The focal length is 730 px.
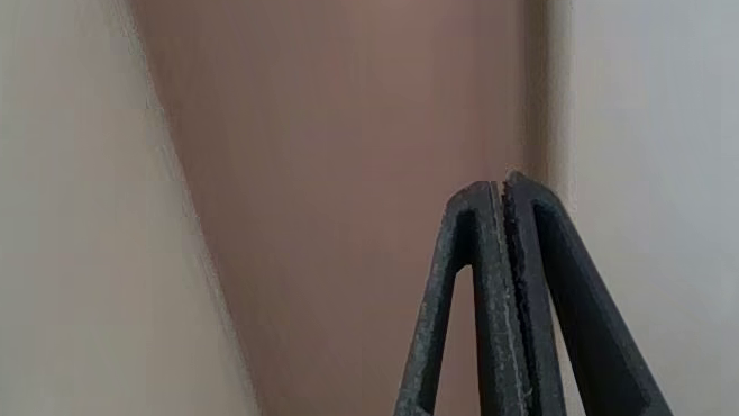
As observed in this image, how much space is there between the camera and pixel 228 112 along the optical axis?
663 mm

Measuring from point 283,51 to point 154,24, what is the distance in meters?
0.105

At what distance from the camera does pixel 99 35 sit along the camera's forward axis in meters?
0.502

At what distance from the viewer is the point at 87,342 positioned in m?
0.407

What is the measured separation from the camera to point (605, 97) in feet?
1.682

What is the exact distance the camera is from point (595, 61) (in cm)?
50.0

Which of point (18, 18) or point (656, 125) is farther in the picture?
point (656, 125)

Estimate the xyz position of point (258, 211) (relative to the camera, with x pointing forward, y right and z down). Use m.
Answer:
(0.724, -0.104, 0.004)

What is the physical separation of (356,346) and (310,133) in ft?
0.857

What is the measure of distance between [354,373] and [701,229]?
16.54 inches

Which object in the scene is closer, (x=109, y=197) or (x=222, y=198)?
(x=109, y=197)

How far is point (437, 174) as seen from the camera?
0.688m

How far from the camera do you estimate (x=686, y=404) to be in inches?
26.87

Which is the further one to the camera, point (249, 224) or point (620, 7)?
point (249, 224)

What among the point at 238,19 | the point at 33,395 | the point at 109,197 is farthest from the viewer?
the point at 238,19

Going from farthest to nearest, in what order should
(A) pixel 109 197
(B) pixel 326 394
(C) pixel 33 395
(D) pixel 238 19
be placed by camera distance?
(B) pixel 326 394, (D) pixel 238 19, (A) pixel 109 197, (C) pixel 33 395

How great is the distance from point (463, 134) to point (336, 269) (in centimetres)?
19.8

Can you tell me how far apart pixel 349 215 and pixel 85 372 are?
355 mm

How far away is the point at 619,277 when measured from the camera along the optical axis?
59.7 cm

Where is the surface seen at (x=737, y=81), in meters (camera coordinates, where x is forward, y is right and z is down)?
(0.505, 0.263, -0.091)

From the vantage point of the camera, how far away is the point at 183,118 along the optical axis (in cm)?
66.4

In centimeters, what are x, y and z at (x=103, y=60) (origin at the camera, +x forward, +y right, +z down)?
(49.9, -17.1, -9.6)

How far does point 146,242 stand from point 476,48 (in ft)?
0.995
